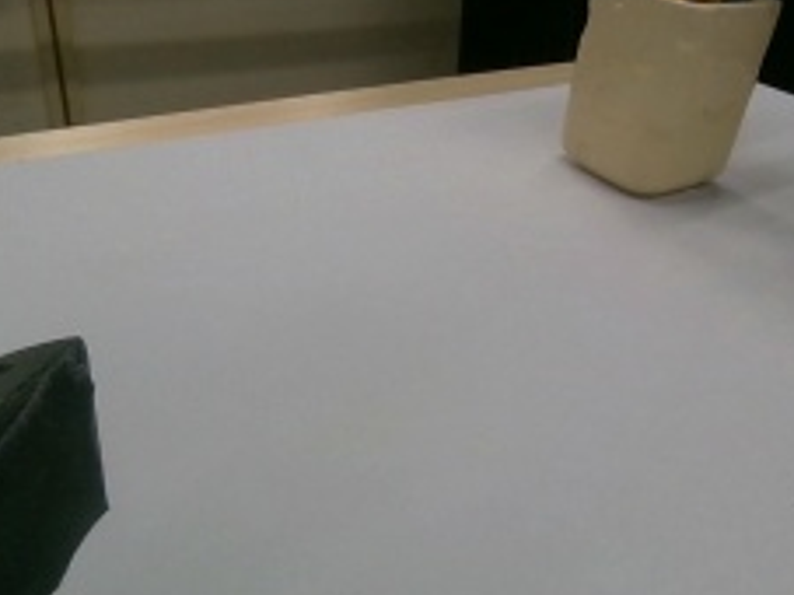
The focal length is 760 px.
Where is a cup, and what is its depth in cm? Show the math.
Location: (673, 50)
Endpoints: (641, 195), (685, 1)
Size in the image = sqrt((685 - 641)**2 + (195 - 1)**2) = 199 px
True size ~ 10.5 cm
Distance from the camera = focal length * true size / size in the image = 760 * 10.5 / 199 = 40.1 cm
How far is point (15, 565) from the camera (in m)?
0.07
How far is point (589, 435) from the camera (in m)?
0.27
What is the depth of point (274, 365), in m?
0.29
